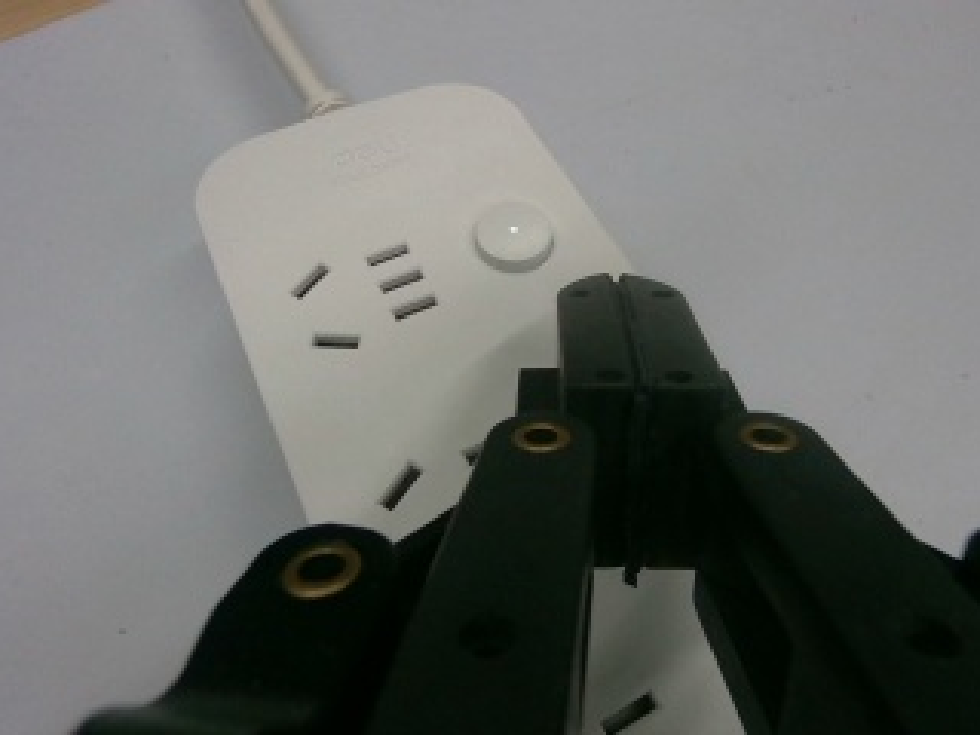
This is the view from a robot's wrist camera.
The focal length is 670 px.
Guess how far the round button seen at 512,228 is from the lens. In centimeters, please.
12.1 cm
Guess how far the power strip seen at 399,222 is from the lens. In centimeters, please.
12.3 cm
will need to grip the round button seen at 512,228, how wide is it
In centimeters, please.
1.4 cm
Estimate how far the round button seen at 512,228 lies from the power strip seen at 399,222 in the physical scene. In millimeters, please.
21 mm
